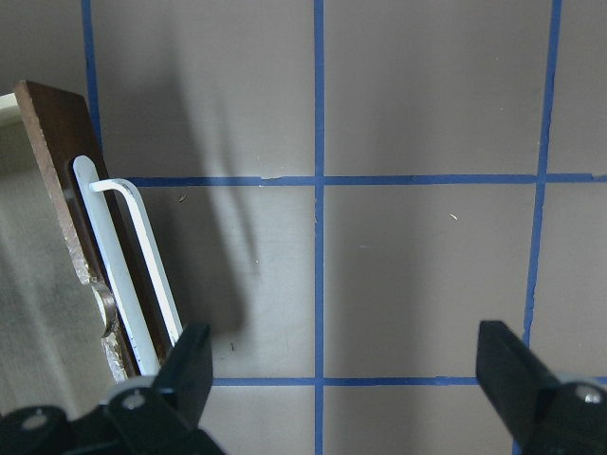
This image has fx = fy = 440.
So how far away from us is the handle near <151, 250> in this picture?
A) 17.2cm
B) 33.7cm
B) 33.7cm
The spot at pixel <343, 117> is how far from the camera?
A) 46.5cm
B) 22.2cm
A) 46.5cm
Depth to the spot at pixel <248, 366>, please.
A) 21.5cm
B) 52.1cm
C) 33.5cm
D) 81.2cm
B) 52.1cm
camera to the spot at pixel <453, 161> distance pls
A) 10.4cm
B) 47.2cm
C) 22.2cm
B) 47.2cm
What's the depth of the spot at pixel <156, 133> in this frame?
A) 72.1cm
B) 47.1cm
B) 47.1cm
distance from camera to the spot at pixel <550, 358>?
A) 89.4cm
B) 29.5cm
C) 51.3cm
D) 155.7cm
C) 51.3cm
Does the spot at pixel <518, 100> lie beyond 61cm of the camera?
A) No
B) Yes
A) No
